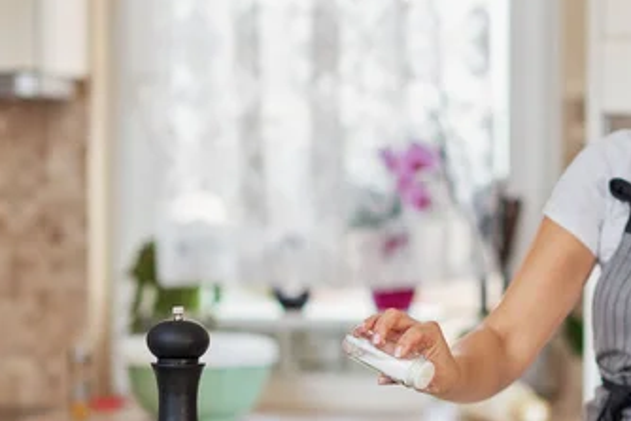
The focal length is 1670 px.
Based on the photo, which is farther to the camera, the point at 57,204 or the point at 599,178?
the point at 57,204

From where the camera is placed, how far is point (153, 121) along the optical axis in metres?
4.09

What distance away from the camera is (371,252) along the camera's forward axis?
158 inches

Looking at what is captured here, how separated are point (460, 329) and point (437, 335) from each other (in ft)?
5.98

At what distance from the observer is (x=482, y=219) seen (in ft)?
13.3

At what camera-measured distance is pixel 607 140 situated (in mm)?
2592

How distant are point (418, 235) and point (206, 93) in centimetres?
62

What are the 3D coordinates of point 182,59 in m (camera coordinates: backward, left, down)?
(-4.08, 0.32, -0.37)

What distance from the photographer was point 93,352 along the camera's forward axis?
417 cm

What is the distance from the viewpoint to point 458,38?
4048 mm

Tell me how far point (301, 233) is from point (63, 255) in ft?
2.09

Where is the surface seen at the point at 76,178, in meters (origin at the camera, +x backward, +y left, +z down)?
(-4.22, 0.60, -0.08)

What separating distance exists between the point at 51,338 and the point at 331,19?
107cm

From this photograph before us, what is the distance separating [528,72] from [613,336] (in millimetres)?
1716

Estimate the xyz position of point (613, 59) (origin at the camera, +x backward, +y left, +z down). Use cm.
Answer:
(-346, -62, -32)

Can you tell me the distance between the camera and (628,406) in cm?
247

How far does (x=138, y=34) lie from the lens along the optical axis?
13.7ft

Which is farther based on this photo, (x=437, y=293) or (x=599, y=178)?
(x=437, y=293)

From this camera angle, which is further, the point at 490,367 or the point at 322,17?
the point at 322,17

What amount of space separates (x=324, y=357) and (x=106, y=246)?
0.63 metres

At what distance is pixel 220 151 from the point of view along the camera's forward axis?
407cm
